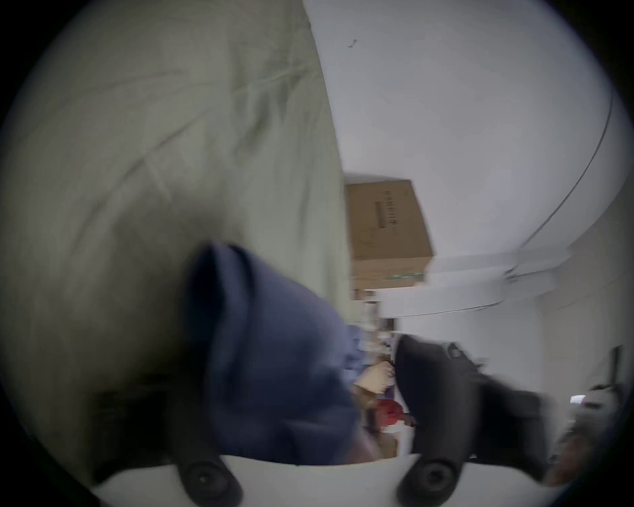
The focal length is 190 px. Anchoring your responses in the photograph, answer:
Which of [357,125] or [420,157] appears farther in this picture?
[420,157]

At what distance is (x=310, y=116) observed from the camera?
322 mm

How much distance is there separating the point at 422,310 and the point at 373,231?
2.724m

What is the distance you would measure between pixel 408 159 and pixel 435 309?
295.1 cm

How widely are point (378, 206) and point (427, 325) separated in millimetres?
2977

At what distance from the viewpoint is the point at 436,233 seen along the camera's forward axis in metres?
1.768

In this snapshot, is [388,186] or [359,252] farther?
[388,186]

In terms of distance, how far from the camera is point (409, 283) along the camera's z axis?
1.321m

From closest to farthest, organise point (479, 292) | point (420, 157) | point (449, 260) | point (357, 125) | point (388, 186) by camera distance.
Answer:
point (357, 125)
point (420, 157)
point (388, 186)
point (449, 260)
point (479, 292)

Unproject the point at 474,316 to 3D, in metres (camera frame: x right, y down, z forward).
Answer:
(3.166, 1.272, 2.851)

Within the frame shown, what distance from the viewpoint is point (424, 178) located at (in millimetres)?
1160

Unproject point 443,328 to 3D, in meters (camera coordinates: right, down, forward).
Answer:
(2.400, 1.429, 2.922)

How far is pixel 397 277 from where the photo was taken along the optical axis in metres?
1.215

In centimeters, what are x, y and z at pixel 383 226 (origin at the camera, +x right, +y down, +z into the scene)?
(39.3, -16.1, 108.6)

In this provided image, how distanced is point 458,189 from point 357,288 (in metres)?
1.147

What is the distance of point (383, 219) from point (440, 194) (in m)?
0.655

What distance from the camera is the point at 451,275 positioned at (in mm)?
2516

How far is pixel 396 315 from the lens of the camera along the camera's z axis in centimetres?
304.6

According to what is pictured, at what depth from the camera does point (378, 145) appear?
0.986 metres

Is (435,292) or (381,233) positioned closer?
(381,233)

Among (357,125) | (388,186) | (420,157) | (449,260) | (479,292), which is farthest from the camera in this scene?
(479,292)

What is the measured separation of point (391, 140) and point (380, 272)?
0.817m

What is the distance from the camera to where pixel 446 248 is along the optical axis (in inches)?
80.19
